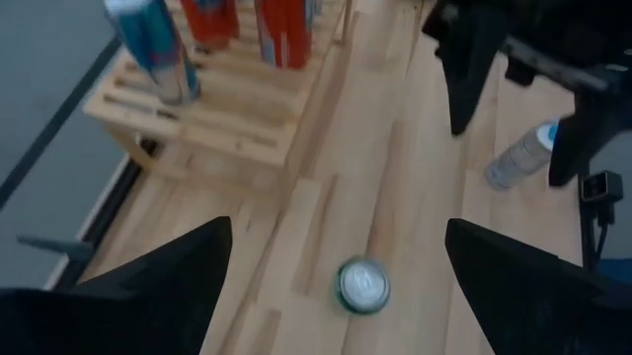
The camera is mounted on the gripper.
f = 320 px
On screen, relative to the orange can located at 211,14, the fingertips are lower.
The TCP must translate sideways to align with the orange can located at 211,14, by 5.4 inches left.
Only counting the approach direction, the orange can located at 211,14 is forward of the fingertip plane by 12.6 inches.
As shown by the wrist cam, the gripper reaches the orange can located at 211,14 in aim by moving up.
